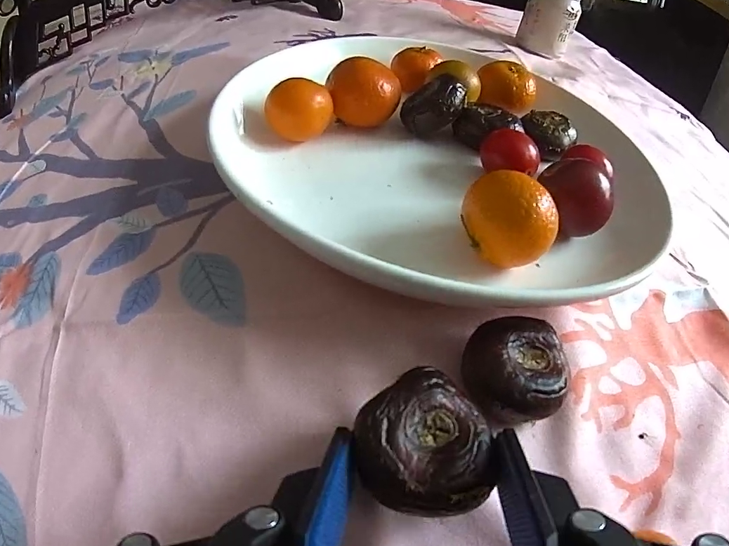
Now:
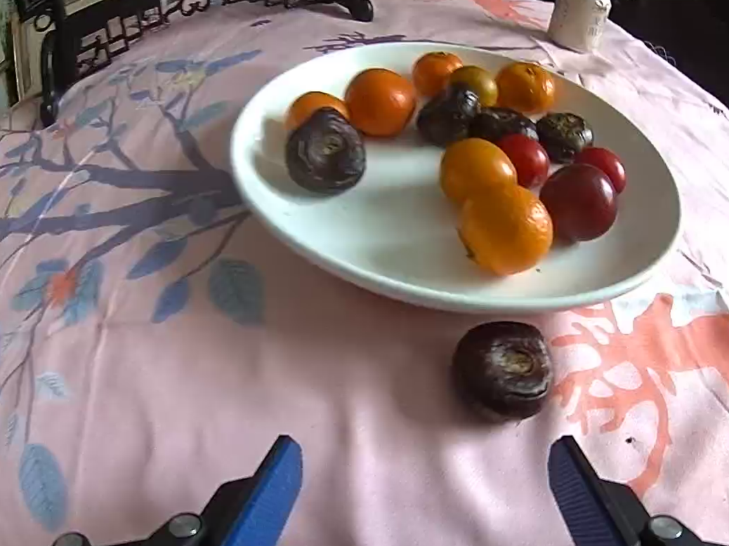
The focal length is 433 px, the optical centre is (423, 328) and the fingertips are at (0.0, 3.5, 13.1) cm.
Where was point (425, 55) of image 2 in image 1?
[405, 50]
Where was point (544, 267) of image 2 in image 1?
[545, 261]
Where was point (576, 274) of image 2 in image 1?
[577, 268]
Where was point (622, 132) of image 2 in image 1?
[605, 132]
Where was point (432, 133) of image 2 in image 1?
[419, 125]
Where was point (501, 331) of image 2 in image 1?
[513, 326]
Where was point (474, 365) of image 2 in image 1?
[490, 362]
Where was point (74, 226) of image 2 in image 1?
[28, 218]
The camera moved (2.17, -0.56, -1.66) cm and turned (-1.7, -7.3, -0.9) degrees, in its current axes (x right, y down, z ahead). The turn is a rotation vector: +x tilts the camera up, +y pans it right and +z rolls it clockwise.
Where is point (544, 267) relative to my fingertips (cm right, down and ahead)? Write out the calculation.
Match in image 1: (545, 261)
Lens distortion: small
Without the rotation = (545, 261) rotated by (1.7, 7.3, 0.9) degrees = (609, 247)
Parallax in x = 609 − 544 = 65 px
Pixels from centre = 609 − 423 = 186 px
Depth = (focal length × move right − pixels from centre × move ahead) ÷ parallax = (433 × 2.17 − 186 × (-1.66)) ÷ 65 = (939.61 − (-308.76)) ÷ 65 = 1248.37 ÷ 65 = 19.2 cm
Right of the camera ≈ 5.6 cm
Down from the camera ≈ -2.8 cm
Offset = (right, down, depth) − fingertips = (5.6, -2.8, 19.2) − (0.0, 3.5, 13.1) = (5.6, -6.3, 6.1) cm
Is that point where the fingertips would close? no
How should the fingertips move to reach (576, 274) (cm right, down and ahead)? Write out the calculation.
Match in image 1: (577, 268)
Lens distortion: small
Without the rotation = (577, 268) rotated by (1.7, 7.3, 0.9) degrees = (644, 254)
Parallax in x = 644 − 576 = 68 px
Pixels from centre = 644 − 423 = 221 px
Depth = (focal length × move right − pixels from centre × move ahead) ÷ parallax = (433 × 2.17 − 221 × (-1.66)) ÷ 68 = (939.61 − (-366.86)) ÷ 68 = 1306.47 ÷ 68 = 19.2 cm
Right of the camera ≈ 7.2 cm
Down from the camera ≈ -2.5 cm
Offset = (right, down, depth) − fingertips = (7.2, -2.5, 19.2) − (0.0, 3.5, 13.1) = (7.2, -6.0, 6.1) cm
Is that point where the fingertips would close? no
